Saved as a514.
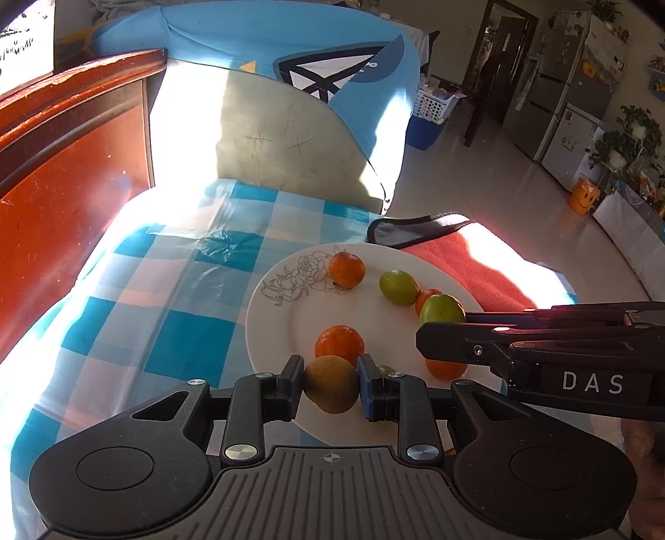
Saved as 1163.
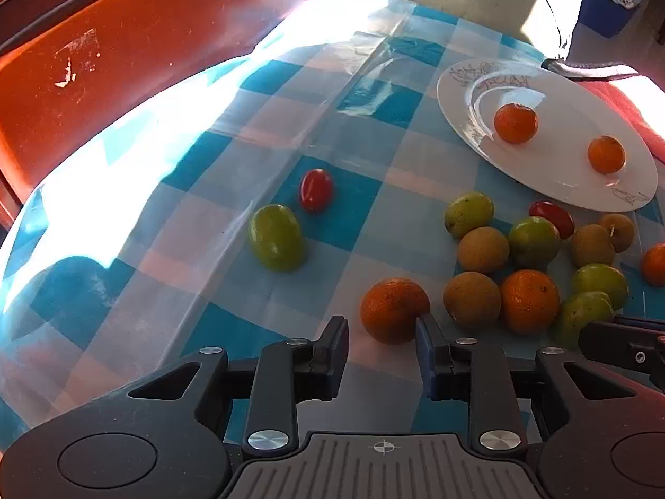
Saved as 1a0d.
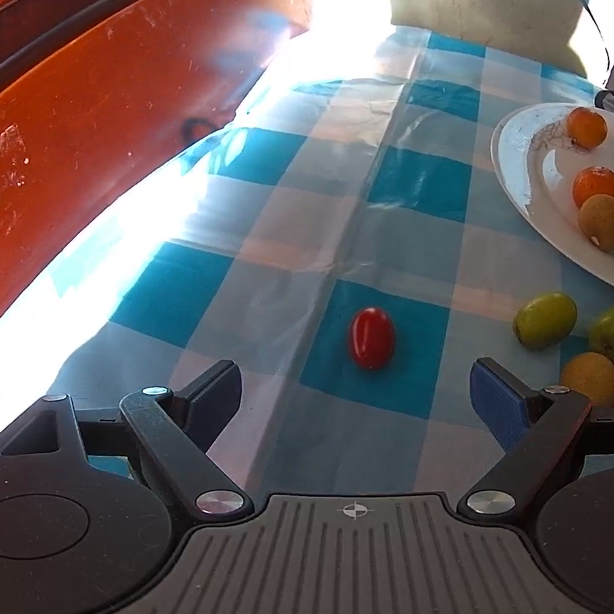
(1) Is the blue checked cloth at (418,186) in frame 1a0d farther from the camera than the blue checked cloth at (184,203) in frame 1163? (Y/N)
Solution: Y
